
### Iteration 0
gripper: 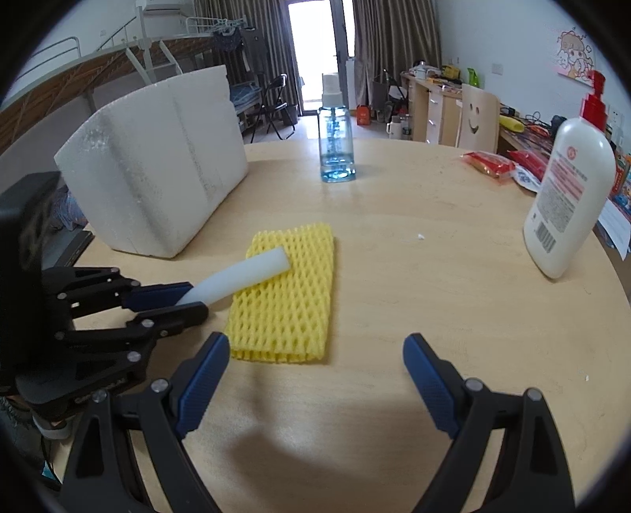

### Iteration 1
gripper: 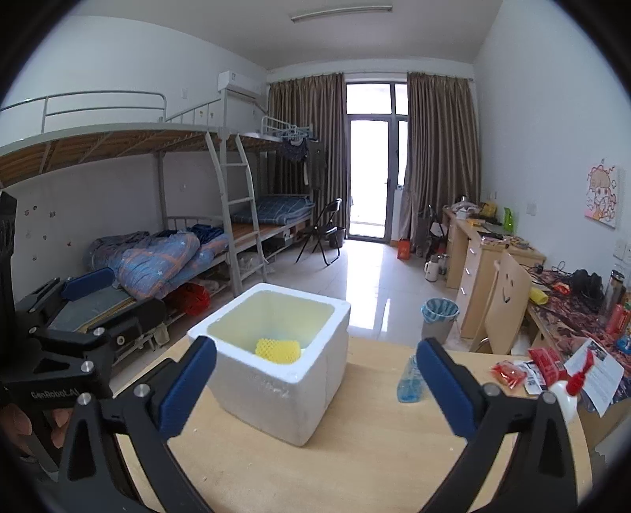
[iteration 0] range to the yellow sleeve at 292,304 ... 15 cm
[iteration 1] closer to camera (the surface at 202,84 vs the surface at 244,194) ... the surface at 202,84
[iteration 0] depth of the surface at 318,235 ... 19 cm
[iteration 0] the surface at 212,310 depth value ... 17 cm
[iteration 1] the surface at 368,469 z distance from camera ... 24 cm
